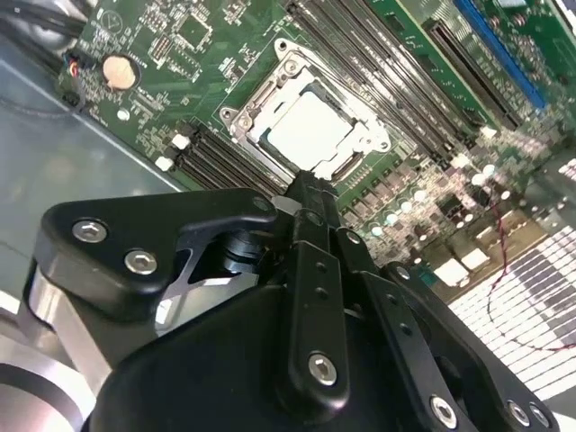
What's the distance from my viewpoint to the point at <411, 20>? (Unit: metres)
0.181 m
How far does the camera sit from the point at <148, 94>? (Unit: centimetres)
23.3 cm
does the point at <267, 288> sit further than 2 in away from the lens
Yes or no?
yes
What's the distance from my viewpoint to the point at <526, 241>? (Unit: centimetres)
24.8 cm
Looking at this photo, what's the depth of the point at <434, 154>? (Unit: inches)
9.7 in
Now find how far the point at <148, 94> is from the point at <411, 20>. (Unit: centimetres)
16.5 cm
